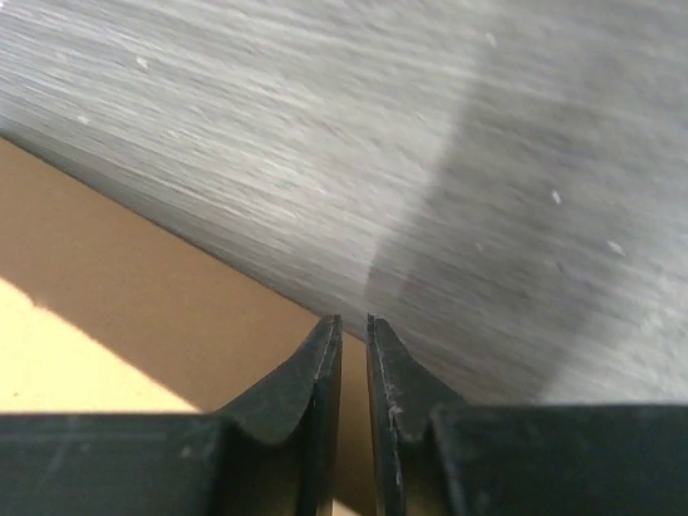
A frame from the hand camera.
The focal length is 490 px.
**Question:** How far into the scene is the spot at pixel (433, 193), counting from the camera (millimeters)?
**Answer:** 152

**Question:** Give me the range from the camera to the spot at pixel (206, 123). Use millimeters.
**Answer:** 180

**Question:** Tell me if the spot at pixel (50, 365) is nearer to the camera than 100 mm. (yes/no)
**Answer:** no

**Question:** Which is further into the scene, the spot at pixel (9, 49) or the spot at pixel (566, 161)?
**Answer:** spot at pixel (9, 49)

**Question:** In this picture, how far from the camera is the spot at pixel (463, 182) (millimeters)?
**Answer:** 147

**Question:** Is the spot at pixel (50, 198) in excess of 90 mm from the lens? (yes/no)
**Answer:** yes

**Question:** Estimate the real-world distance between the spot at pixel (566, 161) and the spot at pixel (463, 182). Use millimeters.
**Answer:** 29

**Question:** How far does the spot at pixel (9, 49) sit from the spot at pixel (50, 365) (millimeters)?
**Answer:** 141

